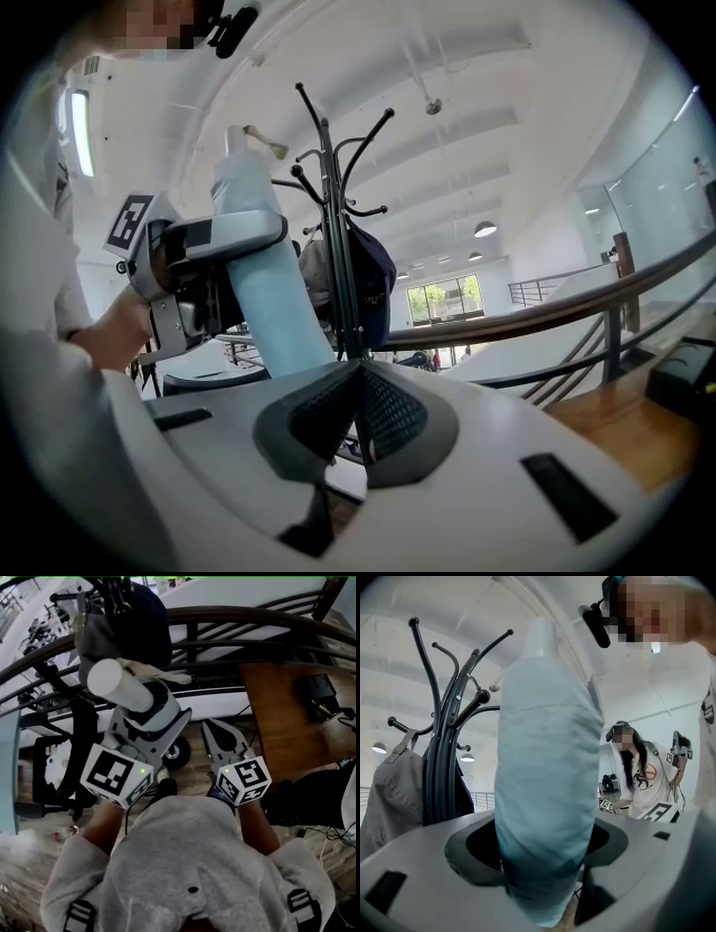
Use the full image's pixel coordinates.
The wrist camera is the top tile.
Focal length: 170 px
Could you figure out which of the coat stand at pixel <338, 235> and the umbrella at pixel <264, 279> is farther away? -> The coat stand.
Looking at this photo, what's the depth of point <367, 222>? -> Roughly 4.681 meters.
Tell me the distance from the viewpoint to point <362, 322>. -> Roughly 0.331 meters.
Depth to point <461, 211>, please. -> Roughly 4.091 meters.
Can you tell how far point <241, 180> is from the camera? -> Roughly 0.122 meters.
